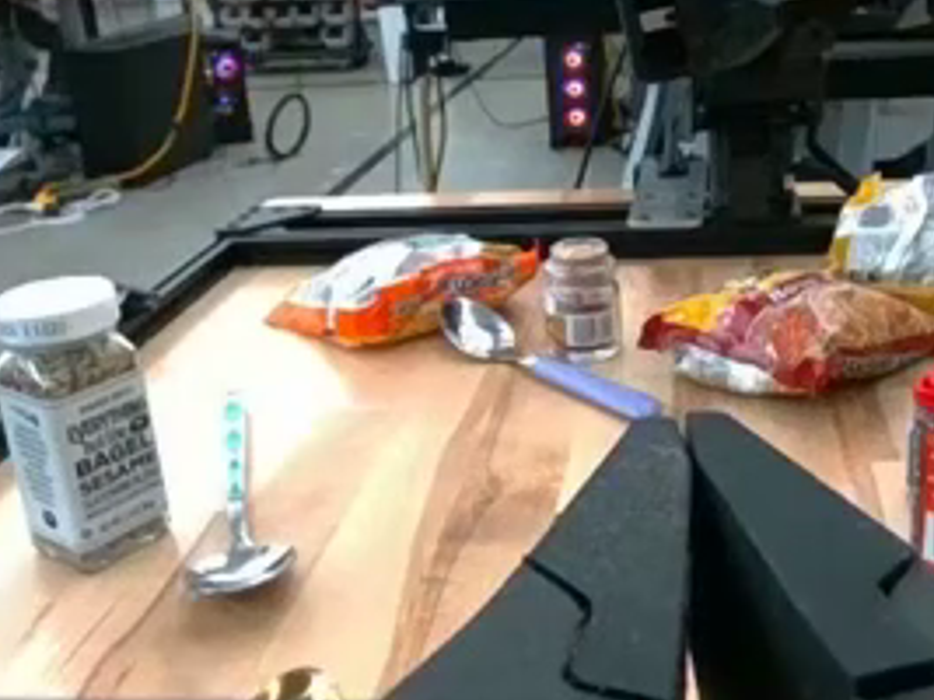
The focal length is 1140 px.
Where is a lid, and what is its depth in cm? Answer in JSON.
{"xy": [54, 309], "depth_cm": 42.5}
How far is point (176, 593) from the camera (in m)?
0.428
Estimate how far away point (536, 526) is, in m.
0.458
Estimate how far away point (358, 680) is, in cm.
37.5
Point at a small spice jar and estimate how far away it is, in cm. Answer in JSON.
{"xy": [68, 376], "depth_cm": 42.8}
